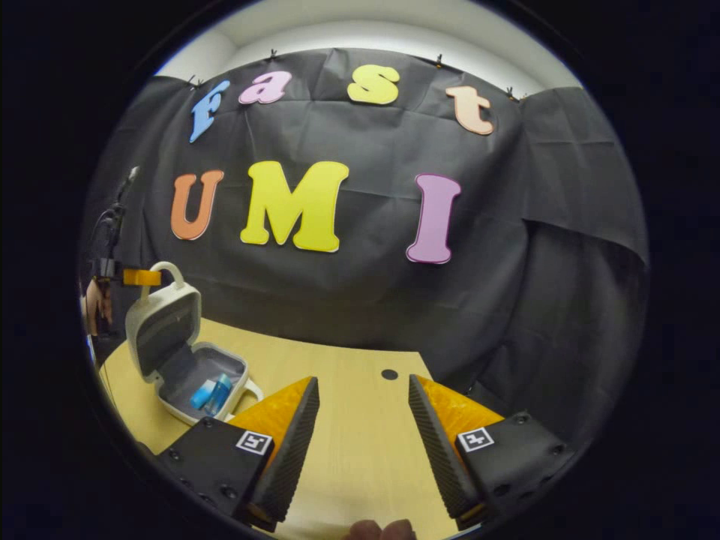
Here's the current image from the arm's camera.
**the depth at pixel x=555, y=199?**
approx. 70.2 centimetres

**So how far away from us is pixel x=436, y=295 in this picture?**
approx. 81.8 centimetres

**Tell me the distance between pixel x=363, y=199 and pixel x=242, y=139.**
approx. 58.1 centimetres

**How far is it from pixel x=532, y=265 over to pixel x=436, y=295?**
approx. 45.5 centimetres

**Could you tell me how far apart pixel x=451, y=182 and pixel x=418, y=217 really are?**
approx. 18.4 centimetres

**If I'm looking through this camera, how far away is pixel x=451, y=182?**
approx. 73.3 centimetres

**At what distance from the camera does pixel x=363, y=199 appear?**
approx. 74.6 centimetres

